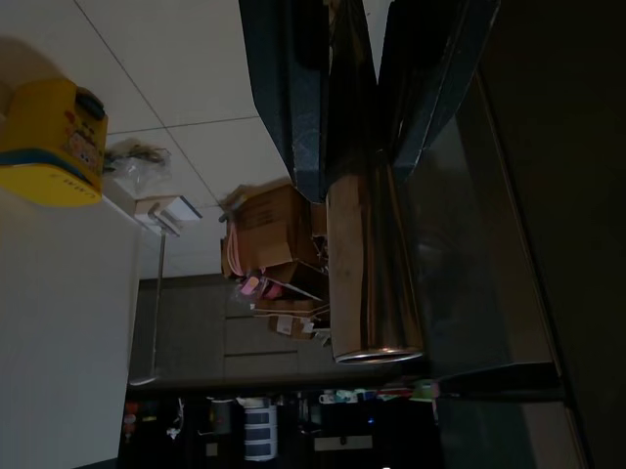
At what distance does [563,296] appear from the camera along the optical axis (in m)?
0.497

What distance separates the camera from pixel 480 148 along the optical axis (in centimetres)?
58.7

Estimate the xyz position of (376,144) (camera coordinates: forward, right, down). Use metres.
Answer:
(0.079, 0.013, -0.020)

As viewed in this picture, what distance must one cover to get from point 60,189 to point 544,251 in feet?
3.590

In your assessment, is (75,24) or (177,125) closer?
(75,24)

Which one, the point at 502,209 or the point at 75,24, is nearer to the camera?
the point at 502,209

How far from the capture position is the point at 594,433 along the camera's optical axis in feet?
1.414

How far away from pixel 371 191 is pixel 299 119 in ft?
0.062

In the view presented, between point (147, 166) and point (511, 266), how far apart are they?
116.9 cm

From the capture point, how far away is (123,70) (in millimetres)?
1008

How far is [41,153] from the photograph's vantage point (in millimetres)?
915

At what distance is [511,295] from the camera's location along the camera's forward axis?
0.505 metres

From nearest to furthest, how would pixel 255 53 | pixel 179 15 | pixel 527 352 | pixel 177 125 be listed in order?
pixel 255 53 → pixel 527 352 → pixel 179 15 → pixel 177 125

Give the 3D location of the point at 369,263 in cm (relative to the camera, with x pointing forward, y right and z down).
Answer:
(7.4, 1.1, 0.4)

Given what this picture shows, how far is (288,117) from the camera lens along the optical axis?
0.228ft

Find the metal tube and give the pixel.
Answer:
(373,283)

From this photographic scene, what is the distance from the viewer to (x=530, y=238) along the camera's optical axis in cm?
53.0

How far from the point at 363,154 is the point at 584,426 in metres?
0.518
